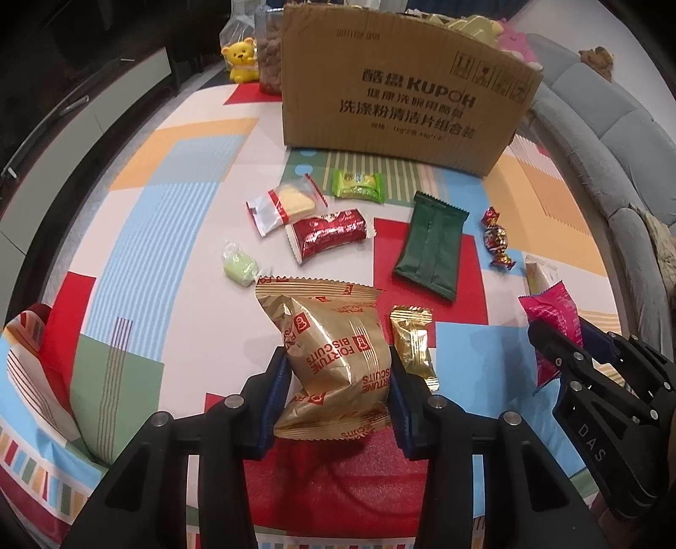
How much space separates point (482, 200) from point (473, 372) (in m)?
0.18

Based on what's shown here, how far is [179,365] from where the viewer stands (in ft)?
0.49

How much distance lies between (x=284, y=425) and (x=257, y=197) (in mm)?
191

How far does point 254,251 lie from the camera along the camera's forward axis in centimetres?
19.0

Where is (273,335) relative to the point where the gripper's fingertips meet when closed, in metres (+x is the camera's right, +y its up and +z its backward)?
(-0.040, 0.003, -0.035)

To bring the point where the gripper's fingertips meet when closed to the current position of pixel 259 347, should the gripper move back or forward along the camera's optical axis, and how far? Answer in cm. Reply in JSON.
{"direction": "forward", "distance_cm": 3.1}

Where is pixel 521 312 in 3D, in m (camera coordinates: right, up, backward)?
(0.166, -0.022, -0.187)

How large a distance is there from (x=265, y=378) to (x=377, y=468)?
0.11 meters

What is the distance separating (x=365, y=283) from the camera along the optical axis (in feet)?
0.61

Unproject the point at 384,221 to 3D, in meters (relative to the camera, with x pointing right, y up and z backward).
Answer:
(0.041, 0.056, -0.211)

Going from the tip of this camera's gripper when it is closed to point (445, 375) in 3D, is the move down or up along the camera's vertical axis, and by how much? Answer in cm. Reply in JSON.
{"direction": "down", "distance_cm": 2.6}

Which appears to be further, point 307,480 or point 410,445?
point 307,480

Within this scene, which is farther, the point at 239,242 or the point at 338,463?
the point at 239,242

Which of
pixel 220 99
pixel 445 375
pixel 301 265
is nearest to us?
pixel 445 375

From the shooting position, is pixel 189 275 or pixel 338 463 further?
pixel 189 275

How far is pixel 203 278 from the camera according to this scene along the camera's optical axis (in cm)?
17.8

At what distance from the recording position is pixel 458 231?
0.20m

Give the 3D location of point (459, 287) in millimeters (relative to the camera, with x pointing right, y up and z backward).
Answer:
(99, 0, -191)

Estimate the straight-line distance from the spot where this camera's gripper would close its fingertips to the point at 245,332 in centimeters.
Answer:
6.9

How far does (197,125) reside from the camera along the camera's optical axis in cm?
26.5

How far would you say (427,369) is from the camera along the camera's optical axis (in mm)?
156

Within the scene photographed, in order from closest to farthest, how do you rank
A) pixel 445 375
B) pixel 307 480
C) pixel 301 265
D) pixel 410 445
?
pixel 410 445 → pixel 307 480 → pixel 445 375 → pixel 301 265

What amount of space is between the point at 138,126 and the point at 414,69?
161.0 cm

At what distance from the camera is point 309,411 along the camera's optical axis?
8.2cm

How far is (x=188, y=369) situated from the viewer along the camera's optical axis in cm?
15.0

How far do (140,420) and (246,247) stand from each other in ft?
0.52

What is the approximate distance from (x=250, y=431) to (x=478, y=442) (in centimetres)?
6.8
